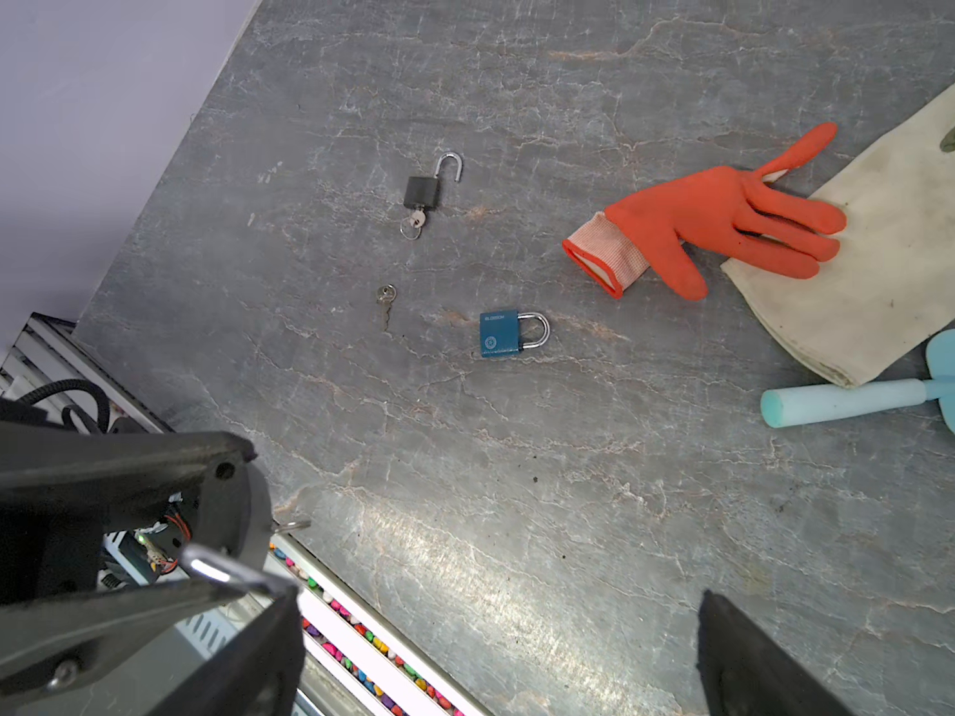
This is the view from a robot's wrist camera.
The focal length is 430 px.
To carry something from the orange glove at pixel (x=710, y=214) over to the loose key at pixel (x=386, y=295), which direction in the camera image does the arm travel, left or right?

left

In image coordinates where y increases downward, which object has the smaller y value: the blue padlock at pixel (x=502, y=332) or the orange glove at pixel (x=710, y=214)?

the orange glove

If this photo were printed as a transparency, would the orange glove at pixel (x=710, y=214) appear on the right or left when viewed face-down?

left

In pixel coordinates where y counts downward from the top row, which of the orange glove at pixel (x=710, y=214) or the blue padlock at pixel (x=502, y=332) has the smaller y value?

the orange glove

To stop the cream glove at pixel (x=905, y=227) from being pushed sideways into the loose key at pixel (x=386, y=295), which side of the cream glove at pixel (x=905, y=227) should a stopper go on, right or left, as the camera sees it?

left

